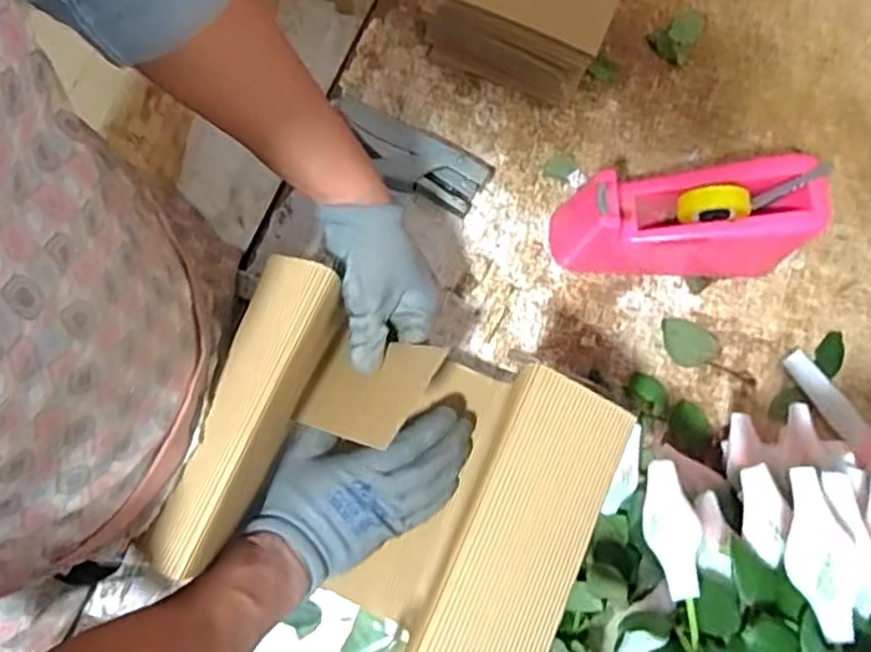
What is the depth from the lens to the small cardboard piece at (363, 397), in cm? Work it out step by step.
Opposite edges: (404, 343), (355, 443)
True size across the view ~ 8.2 cm
Apparent size = sqrt((404 - 355)**2 + (443 - 343)**2) = 111 px
Focal length ~ 710 px
Depth = focal length * true size / apparent size = 710 * 8.2 / 111 = 52.5 cm
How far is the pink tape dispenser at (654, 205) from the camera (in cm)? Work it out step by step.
Opposite edges: (548, 234), (831, 208)
True size across the view ~ 23.8 cm
Apparent size = sqrt((831 - 548)**2 + (234 - 208)**2) = 284 px
Depth = focal length * true size / apparent size = 710 * 23.8 / 284 = 59.5 cm
